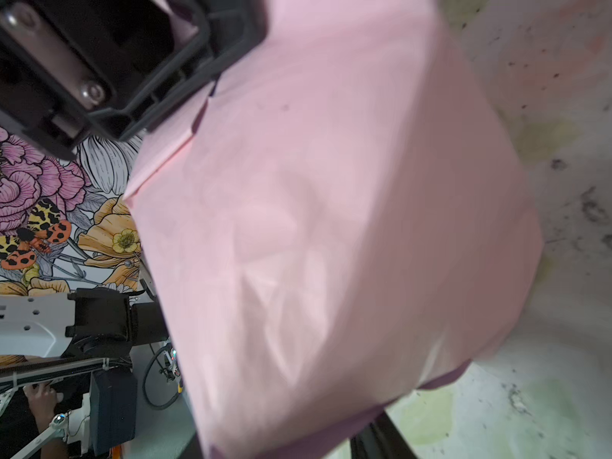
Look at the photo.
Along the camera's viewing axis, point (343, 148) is 5 centimetres out.
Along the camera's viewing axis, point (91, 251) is 59 centimetres out.
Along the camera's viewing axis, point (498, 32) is 14 centimetres out.
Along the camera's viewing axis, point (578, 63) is 12 centimetres out.
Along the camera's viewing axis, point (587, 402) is 11 centimetres out.
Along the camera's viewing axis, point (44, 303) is 29 centimetres out.
